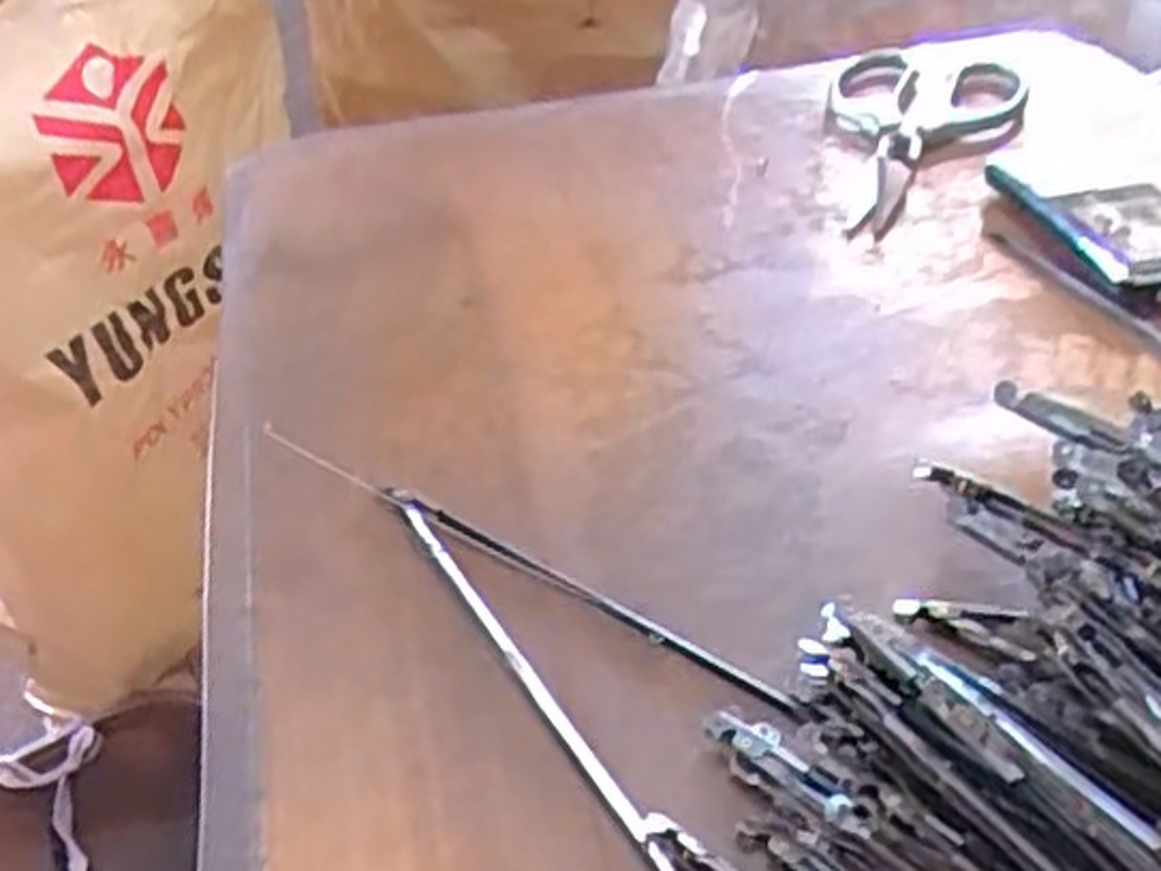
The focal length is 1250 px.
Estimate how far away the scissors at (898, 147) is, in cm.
59.3
